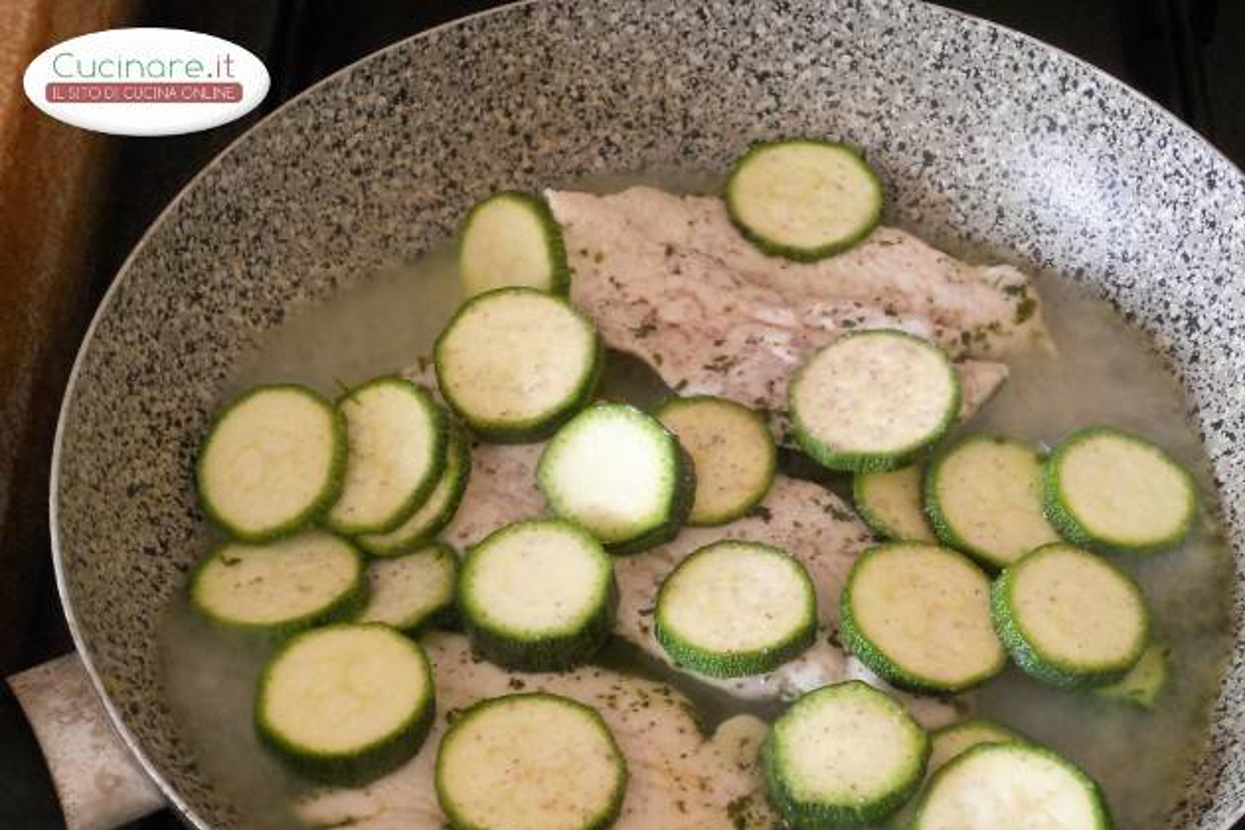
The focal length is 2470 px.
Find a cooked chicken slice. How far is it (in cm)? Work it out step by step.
Pixel: (643, 572)
Edge pixels: (469, 485), (955, 710)
Size in pixels = √((955 − 469)² + (710 − 485)²) = 536 px
True size ≈ 12.3 cm
Distance from the camera = focal length × true size ÷ size in pixels = 2470 × 12.3 ÷ 536 = 56.7 cm
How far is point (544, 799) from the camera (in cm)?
50.9
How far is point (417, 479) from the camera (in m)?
0.556
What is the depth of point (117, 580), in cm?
53.9
